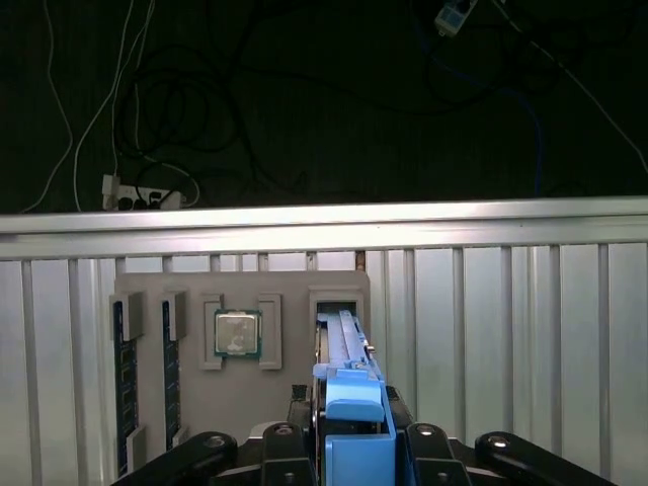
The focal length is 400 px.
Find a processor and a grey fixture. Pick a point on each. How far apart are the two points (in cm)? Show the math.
Processor: at (238, 335), depth ≈ 31.0 cm
Grey fixture: at (295, 289), depth ≈ 32.1 cm
Gap in the image plane ≈ 5.6 cm
Depth gap = 32.1 - 31.0 = 1.1 cm
Total distance = sqrt(gap in the image plane^2 + depth gap^2) = sqrt(5.6^2 + 1.1^2) = 5.7 cm
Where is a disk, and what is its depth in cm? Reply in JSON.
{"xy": [343, 339], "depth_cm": 20.0}
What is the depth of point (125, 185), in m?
1.153
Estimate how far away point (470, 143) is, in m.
1.149
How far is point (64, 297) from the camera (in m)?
0.331
